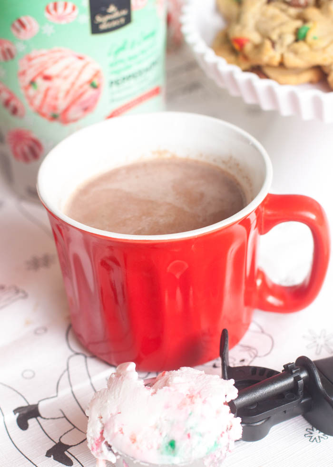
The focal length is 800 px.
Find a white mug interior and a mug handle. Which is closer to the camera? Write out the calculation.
White mug interior: at (153, 144), depth ≈ 38.7 cm
Mug handle: at (320, 255), depth ≈ 34.8 cm
Compare the depths: 34.8 < 38.7
Closer to the camera: mug handle
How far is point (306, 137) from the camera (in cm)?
41.0
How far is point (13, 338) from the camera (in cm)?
37.3
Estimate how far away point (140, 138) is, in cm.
38.4
